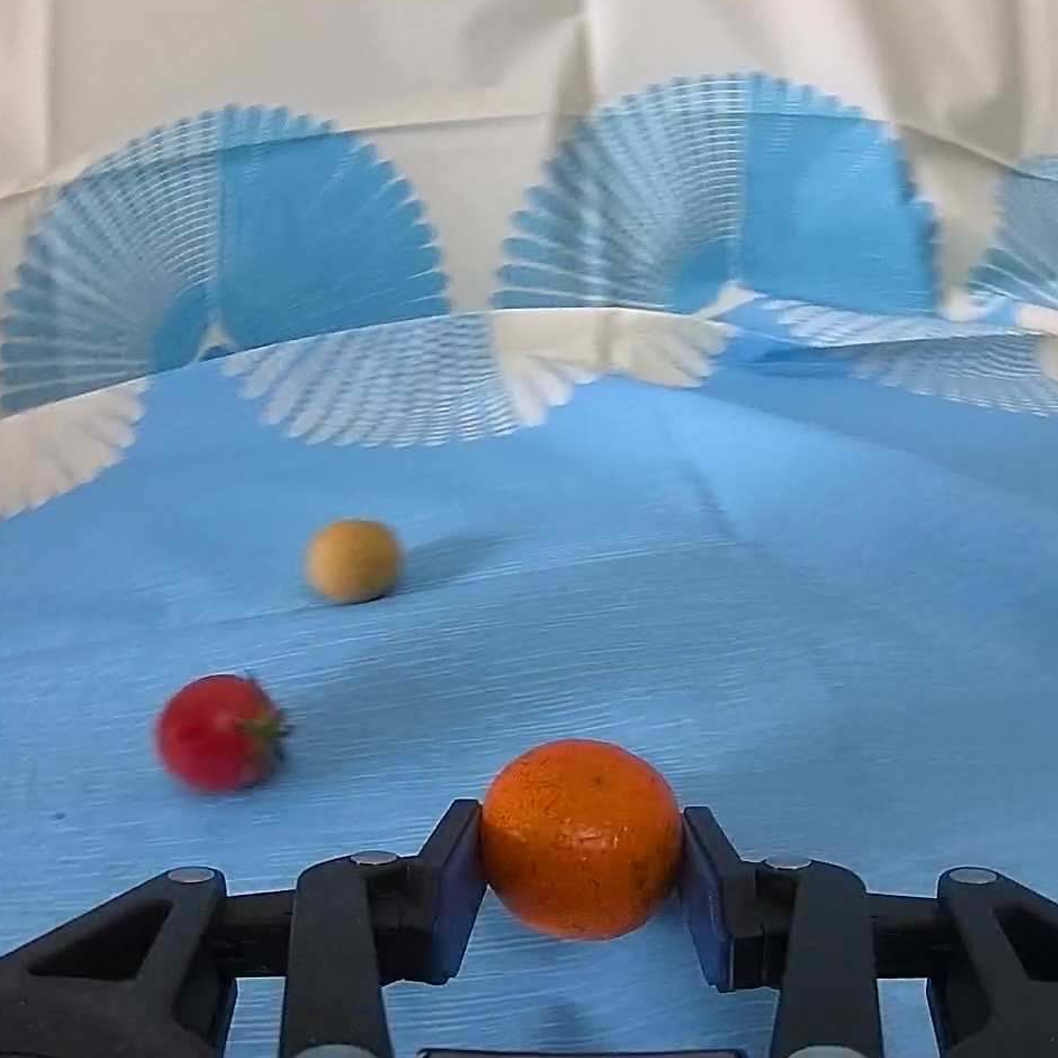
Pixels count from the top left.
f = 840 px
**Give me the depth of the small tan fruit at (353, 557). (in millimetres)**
238 mm.

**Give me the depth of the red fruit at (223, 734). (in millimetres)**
176 mm.

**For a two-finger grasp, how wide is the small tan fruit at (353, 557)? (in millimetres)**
29 mm.

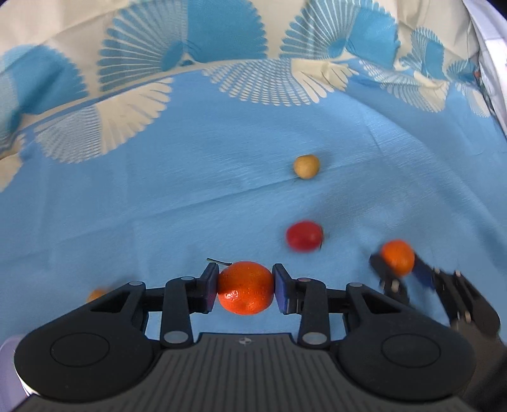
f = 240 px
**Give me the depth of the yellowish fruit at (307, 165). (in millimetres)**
228 mm.

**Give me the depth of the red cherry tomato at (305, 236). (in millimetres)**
198 mm.

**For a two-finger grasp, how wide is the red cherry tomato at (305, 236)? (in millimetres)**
33 mm.

